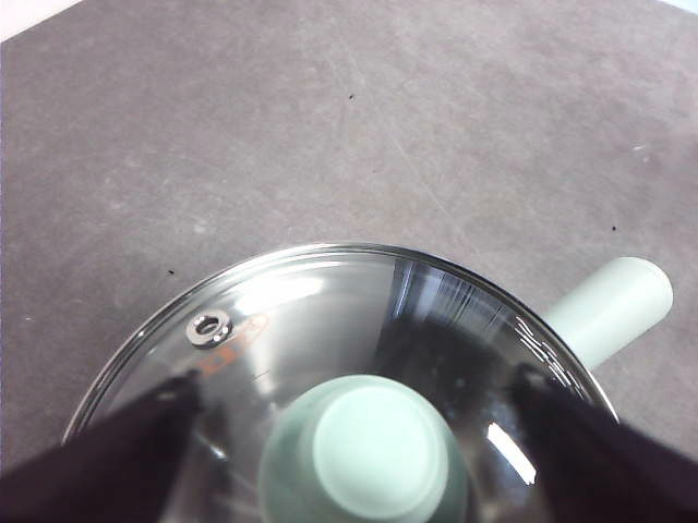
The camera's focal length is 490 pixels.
- the spot at (641,318) range from camera: 8 in
- closer to camera (the spot at (393,437) vs the spot at (389,347)): the spot at (393,437)
- the spot at (356,248)-the spot at (3,147) closer to camera: the spot at (356,248)
- the spot at (389,347) / the spot at (3,147) distance: 15 in
- the spot at (48,494) depth estimate: 3 in
- the spot at (527,403) depth: 4 in
- distance between the spot at (641,318) and the spot at (393,437): 6 in
- 3D dist the spot at (527,403) to the spot at (356,248): 3 in
